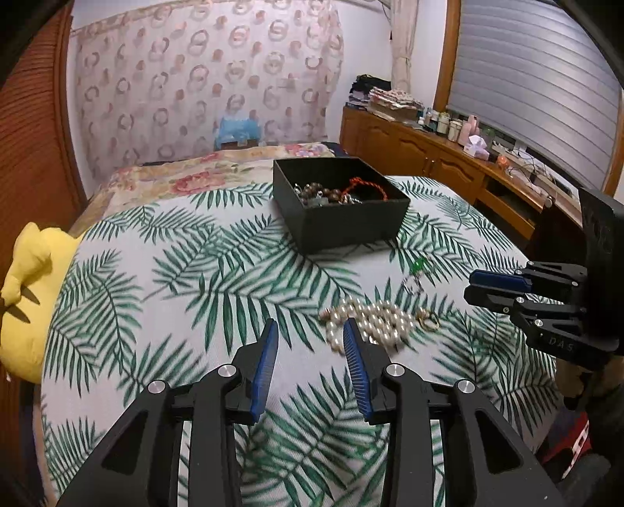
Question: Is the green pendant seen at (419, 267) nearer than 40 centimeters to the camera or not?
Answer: Yes

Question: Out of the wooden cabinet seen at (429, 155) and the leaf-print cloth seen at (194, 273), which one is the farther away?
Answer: The wooden cabinet

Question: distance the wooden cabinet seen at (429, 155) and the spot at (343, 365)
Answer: 152.6 centimeters

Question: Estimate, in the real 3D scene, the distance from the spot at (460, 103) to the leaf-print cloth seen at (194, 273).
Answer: 207.5 centimeters

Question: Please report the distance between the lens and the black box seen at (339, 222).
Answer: 23.3 centimeters

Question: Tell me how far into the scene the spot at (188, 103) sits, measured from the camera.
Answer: 140.2 centimeters

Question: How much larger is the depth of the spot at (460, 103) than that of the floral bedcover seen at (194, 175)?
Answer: 23.7 centimeters

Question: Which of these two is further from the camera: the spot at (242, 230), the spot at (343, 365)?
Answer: The spot at (242, 230)

